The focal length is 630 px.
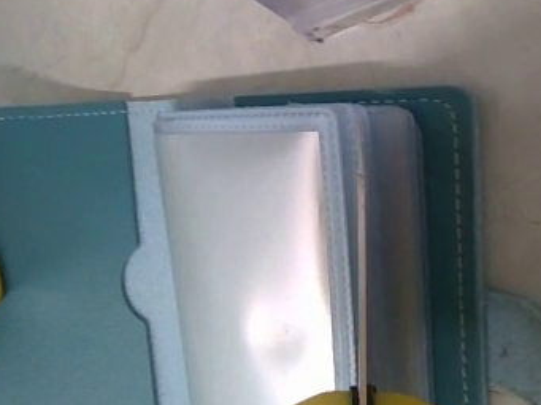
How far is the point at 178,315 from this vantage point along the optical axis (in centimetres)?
17.1

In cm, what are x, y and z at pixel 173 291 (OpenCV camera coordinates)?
(-2.6, 2.5, 17.8)

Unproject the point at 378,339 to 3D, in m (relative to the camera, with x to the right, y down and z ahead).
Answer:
(0.021, 0.027, 0.121)

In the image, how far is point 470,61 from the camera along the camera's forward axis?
118 millimetres

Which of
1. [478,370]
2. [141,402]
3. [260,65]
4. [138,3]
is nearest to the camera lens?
[478,370]

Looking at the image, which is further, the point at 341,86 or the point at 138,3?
the point at 138,3

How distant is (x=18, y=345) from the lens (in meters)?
0.20

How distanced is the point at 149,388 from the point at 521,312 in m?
0.11

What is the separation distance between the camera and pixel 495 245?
4.81 inches

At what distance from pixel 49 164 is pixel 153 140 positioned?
34mm

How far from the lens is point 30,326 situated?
7.76 inches

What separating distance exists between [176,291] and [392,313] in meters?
0.07

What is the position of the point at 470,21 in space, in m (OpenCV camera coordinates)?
(0.039, -0.035, 0.117)

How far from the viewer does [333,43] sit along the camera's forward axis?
5.35 inches

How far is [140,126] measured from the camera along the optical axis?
0.570 ft

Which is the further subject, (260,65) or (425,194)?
(260,65)

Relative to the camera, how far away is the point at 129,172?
177 millimetres

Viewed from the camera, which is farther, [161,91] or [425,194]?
[161,91]

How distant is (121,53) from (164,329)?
0.08 m

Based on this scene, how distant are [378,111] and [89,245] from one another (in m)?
0.10

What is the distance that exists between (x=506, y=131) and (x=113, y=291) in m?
0.12

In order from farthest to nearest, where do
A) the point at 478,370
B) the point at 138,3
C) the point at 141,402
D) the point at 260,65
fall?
the point at 141,402
the point at 138,3
the point at 260,65
the point at 478,370

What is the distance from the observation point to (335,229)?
0.413 ft
